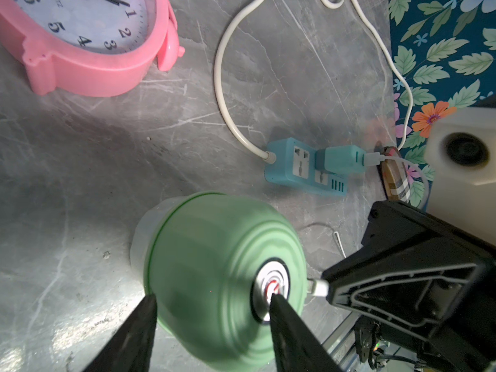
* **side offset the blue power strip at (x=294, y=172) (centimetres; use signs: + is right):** 9.3
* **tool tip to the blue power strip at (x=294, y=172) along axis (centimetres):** 16.9
